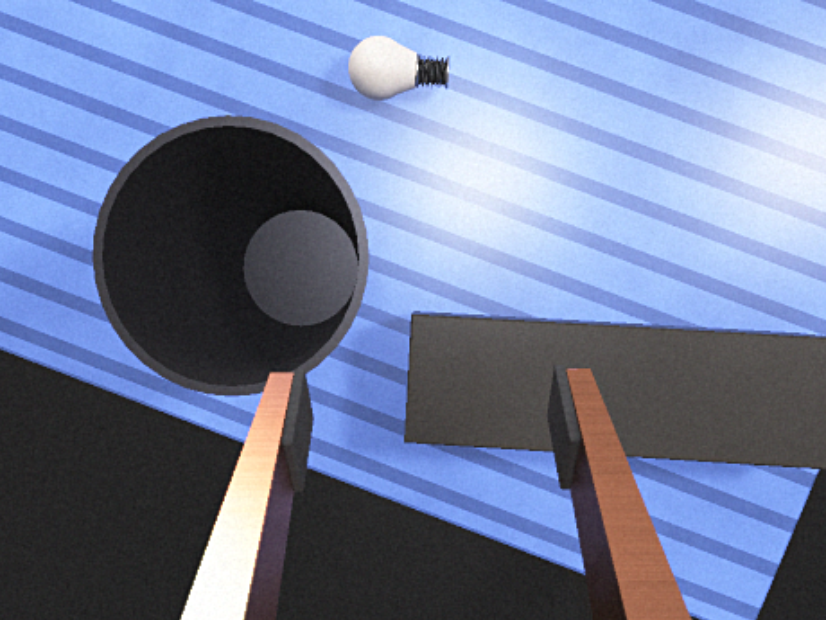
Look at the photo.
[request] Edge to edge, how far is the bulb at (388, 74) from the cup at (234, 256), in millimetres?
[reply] 48
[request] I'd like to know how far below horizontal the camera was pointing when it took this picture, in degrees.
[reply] 88
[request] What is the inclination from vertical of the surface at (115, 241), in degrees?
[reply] 7
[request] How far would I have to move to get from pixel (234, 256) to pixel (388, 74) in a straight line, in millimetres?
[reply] 100
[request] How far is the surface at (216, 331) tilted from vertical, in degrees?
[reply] 6
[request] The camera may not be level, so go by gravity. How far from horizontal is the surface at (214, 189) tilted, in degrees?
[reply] 84
